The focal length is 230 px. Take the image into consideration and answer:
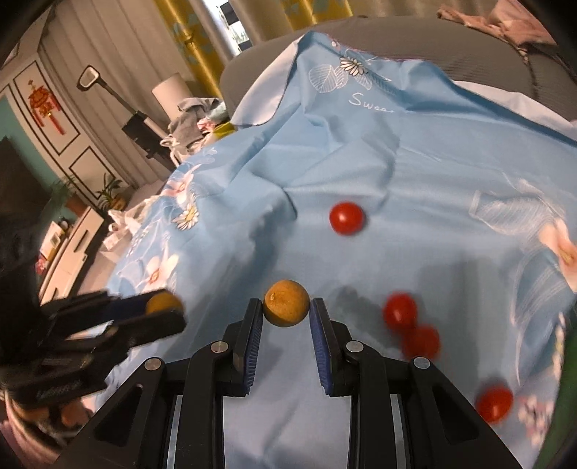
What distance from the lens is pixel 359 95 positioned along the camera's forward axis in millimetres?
366

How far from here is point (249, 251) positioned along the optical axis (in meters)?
0.201

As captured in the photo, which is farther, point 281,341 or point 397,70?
point 397,70

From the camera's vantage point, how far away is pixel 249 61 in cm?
44.4

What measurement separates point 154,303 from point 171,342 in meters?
0.105

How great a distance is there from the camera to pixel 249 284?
19.5 centimetres

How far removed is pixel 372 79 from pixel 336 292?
0.396 metres

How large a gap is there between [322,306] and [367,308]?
72mm

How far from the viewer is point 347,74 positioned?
0.350 metres

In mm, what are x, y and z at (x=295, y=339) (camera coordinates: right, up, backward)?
(6, -83, -165)

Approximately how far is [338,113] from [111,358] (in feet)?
1.461

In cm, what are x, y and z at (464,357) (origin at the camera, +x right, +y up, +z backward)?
(12.7, -8.5, -10.5)

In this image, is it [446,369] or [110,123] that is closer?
[446,369]

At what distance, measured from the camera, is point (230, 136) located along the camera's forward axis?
0.479 meters

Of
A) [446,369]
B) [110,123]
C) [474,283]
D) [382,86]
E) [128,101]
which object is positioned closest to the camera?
[446,369]

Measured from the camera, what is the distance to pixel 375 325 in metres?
0.151

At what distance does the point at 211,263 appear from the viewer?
0.246 meters

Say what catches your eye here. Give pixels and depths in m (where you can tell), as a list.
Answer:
- lone red fruit [346, 218]: 0.198 m
- red hanging ornament [44, 105]
